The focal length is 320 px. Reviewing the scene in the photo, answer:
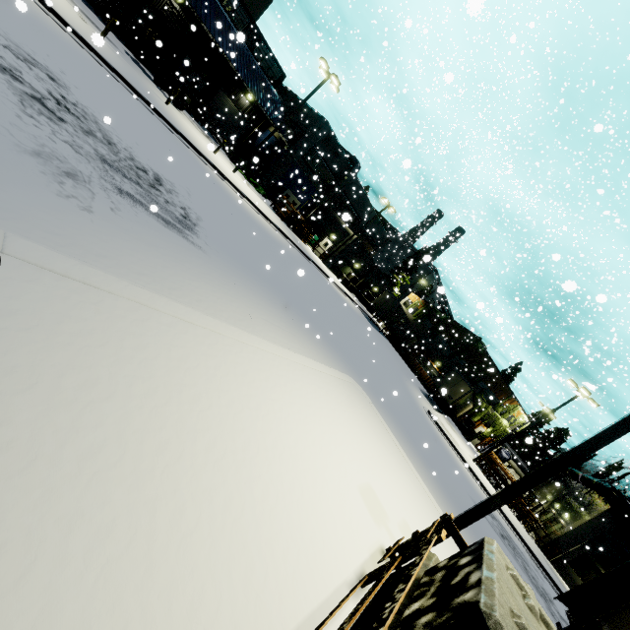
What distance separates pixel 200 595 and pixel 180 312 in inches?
138

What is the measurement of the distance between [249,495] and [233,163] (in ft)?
107

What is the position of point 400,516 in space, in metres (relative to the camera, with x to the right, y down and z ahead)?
(1.80, 4.25, 6.64)

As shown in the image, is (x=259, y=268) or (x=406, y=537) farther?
(x=259, y=268)

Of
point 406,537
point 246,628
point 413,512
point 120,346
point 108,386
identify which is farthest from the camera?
point 413,512

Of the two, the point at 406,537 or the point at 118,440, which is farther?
the point at 406,537

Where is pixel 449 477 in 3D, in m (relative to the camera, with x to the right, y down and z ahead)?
(6.39, 7.75, 14.98)

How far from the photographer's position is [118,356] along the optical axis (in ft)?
11.2

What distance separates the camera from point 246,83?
28.7 metres

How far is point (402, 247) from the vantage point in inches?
2921

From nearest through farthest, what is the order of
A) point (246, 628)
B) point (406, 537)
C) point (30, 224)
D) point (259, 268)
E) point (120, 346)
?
1. point (246, 628)
2. point (120, 346)
3. point (30, 224)
4. point (406, 537)
5. point (259, 268)

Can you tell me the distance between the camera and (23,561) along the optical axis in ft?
6.04

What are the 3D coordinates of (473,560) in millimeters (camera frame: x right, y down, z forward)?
(1590, 2456, 3150)

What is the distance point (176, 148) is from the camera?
14.7m

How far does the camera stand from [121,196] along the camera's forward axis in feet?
21.9

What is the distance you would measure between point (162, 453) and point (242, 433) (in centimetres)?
132

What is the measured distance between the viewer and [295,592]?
323cm

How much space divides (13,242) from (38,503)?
2646mm

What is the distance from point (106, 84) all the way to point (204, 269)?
10307 mm

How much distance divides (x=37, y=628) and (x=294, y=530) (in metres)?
2.61

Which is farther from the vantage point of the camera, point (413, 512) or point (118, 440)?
point (413, 512)

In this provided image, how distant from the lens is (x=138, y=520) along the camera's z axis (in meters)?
2.48

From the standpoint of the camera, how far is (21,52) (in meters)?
7.46
